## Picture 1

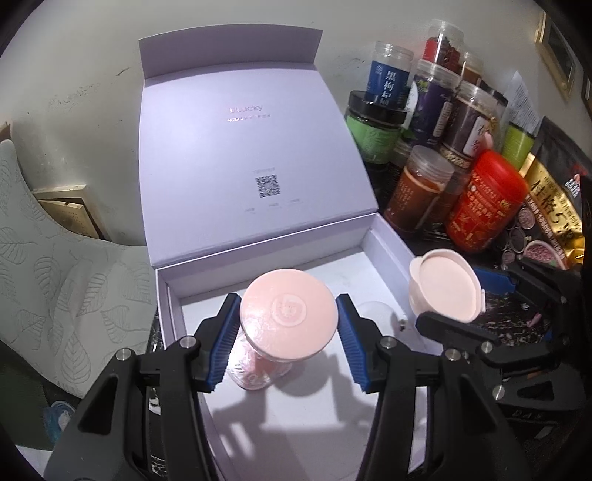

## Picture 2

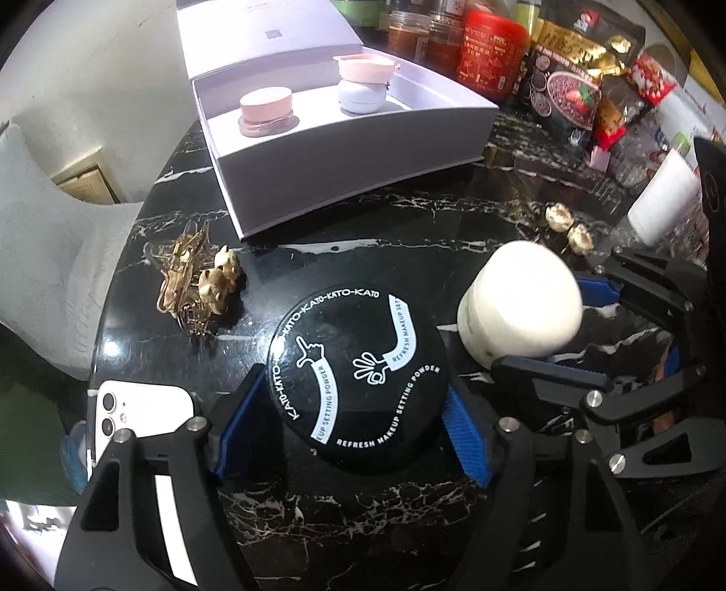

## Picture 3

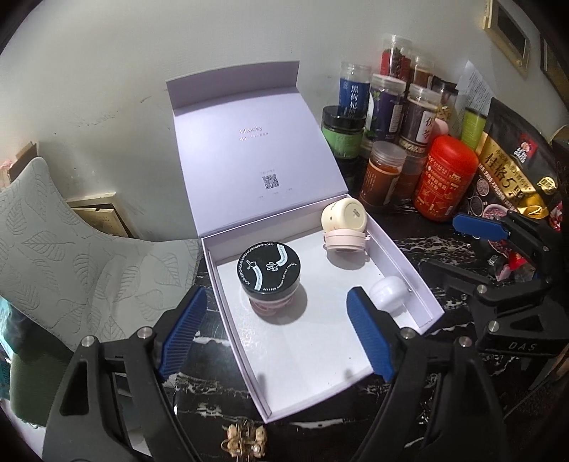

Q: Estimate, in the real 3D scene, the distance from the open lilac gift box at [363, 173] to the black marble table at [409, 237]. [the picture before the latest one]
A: 5 centimeters
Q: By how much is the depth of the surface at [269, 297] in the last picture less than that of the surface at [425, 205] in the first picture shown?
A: 3 centimeters
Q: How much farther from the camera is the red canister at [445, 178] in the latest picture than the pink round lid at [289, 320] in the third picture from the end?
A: 19 centimeters
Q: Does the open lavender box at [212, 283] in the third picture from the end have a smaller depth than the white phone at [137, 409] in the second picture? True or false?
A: false
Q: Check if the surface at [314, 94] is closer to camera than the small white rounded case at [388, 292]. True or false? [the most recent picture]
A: false
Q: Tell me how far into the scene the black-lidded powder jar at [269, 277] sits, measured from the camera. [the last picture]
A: 22 centimeters
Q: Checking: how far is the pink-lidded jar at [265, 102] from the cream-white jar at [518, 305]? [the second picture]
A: 25 centimeters
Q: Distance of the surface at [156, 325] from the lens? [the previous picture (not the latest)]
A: 13 centimeters
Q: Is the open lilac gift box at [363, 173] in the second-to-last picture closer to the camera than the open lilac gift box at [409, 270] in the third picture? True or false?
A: true
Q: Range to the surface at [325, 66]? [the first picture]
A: 28 centimeters
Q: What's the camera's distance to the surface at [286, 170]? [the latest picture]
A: 31 centimeters
